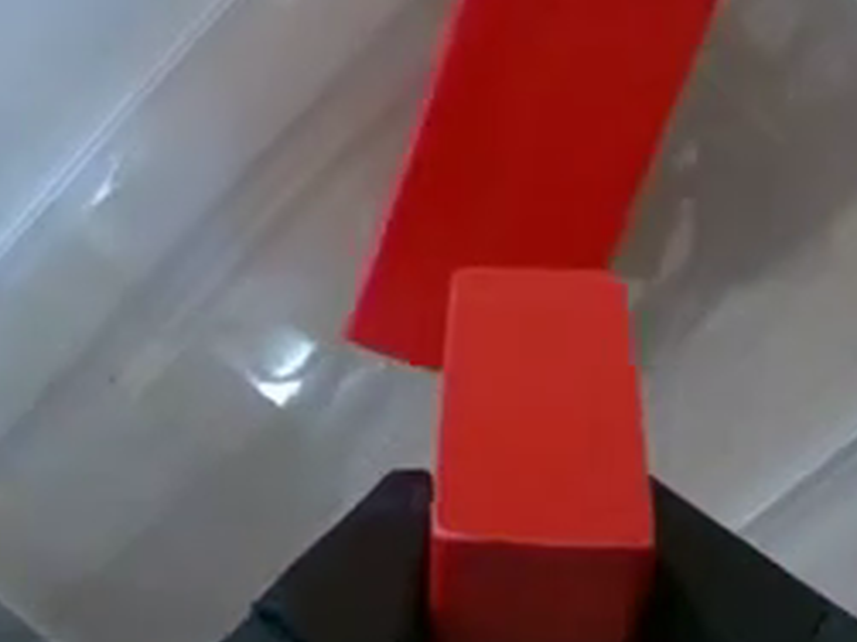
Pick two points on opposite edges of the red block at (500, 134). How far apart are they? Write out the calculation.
Physical size ≈ 3.0 cm
Edge pixels: (423, 108), (639, 183)
Size in the image = √((639 − 423)² + (183 − 108)²) = 229 px
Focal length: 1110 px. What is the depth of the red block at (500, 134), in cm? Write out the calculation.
Distance from the camera = focal length × physical size / size in the image = 1110 × 3.0 / 229 = 14.5 cm
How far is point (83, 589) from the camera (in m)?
0.19
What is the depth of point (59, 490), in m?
0.19
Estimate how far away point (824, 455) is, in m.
0.18
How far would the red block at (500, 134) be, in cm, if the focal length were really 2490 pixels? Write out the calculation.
Distance from the camera = focal length × physical size / size in the image = 2490 × 3.0 / 229 = 32.6 cm
